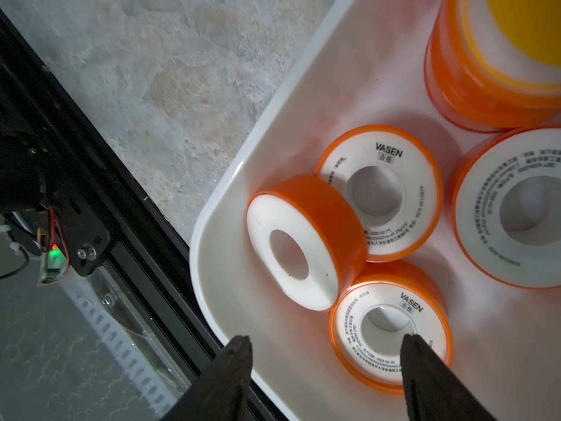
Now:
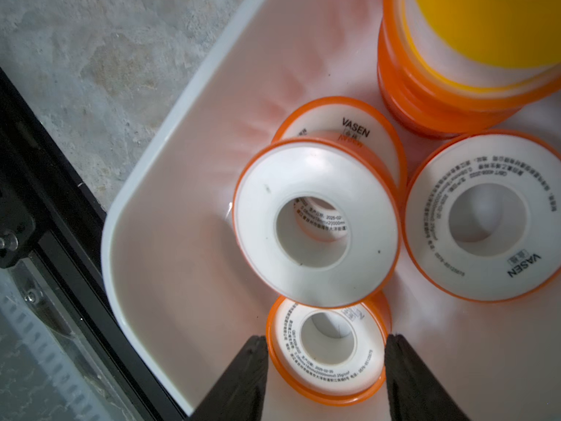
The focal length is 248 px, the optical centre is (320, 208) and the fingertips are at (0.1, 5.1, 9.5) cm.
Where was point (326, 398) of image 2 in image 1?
[388, 387]
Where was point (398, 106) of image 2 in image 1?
[450, 103]
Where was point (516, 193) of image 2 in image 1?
out of view
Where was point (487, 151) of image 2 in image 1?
[535, 146]
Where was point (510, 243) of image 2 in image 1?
out of view
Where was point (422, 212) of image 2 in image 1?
[473, 210]
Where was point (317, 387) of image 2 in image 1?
[379, 377]
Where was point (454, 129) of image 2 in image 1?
[507, 124]
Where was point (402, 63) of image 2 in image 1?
[463, 63]
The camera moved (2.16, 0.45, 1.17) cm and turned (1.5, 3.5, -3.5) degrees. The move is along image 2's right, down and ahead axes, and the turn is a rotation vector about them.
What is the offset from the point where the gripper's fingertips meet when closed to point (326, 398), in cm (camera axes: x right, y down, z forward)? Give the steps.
Same point in image 1: (388, 387)
Lens distortion: small
With the camera's turn undone = (388, 387) rotated by (-1.5, -3.5, 3.5) degrees = (362, 398)
Parallax in x = 362 - 326 = 36 px
Pixels from centre = 362 - 320 = 42 px
Depth = (focal length * move right - pixels from centre * move ahead) / parallax = (248 * 2.16 - 42 * 1.17) / 36 = (535.68 - 49.14) / 36 = 486.54 / 36 = 13.5 cm
Right of the camera ~ 0.3 cm
Down from the camera ~ 9.6 cm
Offset = (right, down, depth) - fingertips = (0.3, 9.6, 13.5) - (0.1, 5.1, 9.5) = (0.2, 4.5, 4.0) cm
Is that point where the fingertips would close? no
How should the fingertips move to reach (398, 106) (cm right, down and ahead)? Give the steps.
Same point in image 1: (450, 103)
Lens distortion: small
With the camera's turn undone = (450, 103) rotated by (-1.5, -3.5, 3.5) degrees = (436, 121)
Parallax in x = 436 - 398 = 38 px
Pixels from centre = 436 - 320 = 116 px
Depth = (focal length * move right - pixels from centre * move ahead) / parallax = (248 * 2.16 - 116 * 1.17) / 38 = (535.68 - 135.72) / 38 = 399.96 / 38 = 10.5 cm
Right of the camera ~ 3.3 cm
Down from the camera ~ -4.0 cm
Offset = (right, down, depth) - fingertips = (3.3, -4.0, 10.5) - (0.1, 5.1, 9.5) = (3.2, -9.1, 1.0) cm
Is that point where the fingertips would close? no
